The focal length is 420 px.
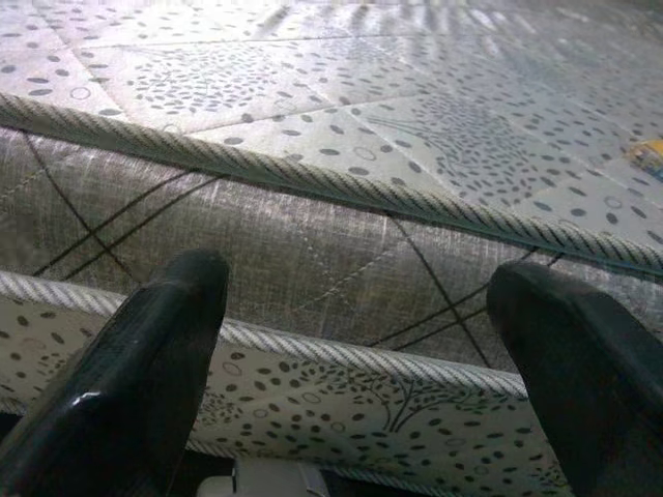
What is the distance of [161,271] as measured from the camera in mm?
87

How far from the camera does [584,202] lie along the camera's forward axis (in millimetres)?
206

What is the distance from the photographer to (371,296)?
177mm

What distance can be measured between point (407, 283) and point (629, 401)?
0.117 m

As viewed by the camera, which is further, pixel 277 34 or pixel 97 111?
pixel 277 34

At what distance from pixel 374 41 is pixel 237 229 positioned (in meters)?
0.246

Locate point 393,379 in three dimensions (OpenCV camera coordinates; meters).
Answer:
(0.027, 0.063, 0.199)

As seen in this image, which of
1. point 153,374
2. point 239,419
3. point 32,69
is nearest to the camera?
point 153,374

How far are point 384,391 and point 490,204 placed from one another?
102 mm

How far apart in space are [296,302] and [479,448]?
0.145m

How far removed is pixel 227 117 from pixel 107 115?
51mm

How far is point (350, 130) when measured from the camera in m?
0.213

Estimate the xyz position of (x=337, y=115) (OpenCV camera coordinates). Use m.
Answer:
(0.001, -0.070, 0.223)

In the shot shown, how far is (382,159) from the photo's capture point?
0.646ft

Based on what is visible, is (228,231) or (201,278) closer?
(201,278)

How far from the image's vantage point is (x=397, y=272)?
0.174 m

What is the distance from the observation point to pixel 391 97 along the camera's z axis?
0.842 feet

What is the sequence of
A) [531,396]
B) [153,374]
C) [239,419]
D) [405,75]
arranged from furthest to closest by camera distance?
[405,75] > [239,419] > [531,396] > [153,374]

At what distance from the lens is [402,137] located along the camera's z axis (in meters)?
0.219

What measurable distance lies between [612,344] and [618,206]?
0.591ft

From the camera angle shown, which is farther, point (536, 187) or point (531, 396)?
point (536, 187)

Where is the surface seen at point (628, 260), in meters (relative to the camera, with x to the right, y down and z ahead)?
(0.125, 0.006, 0.179)

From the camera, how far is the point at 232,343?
0.615 feet
